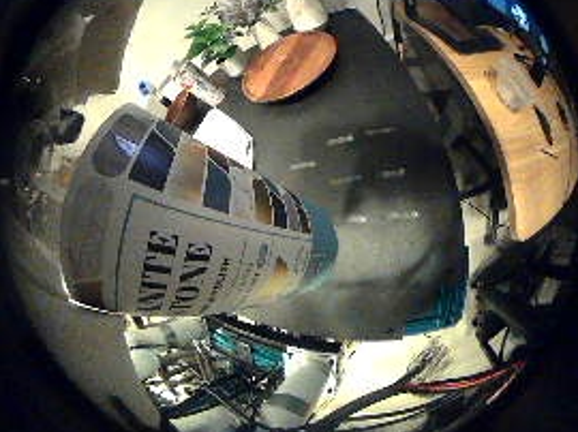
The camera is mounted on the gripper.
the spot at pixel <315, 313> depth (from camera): 27cm
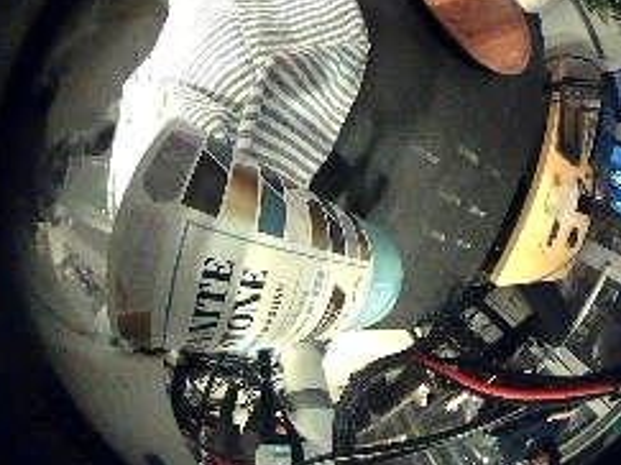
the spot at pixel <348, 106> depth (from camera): 17cm
